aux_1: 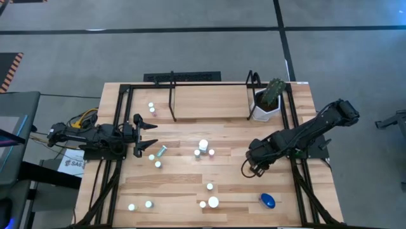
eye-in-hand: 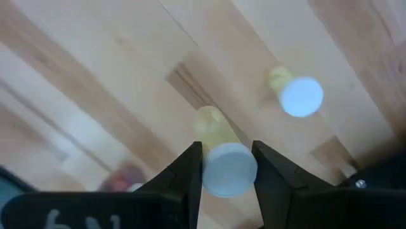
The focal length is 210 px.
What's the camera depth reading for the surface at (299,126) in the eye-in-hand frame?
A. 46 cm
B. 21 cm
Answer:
B
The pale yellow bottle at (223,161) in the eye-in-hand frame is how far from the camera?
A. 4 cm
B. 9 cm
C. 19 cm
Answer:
B
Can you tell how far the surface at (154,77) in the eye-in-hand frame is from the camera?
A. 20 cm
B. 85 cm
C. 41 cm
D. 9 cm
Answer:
A
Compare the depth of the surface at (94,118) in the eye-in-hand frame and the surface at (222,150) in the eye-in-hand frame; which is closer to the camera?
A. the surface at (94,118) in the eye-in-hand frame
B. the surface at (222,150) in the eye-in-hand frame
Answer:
B
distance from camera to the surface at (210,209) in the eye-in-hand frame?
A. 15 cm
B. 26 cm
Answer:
B
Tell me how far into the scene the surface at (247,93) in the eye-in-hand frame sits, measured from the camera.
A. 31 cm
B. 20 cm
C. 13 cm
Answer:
B
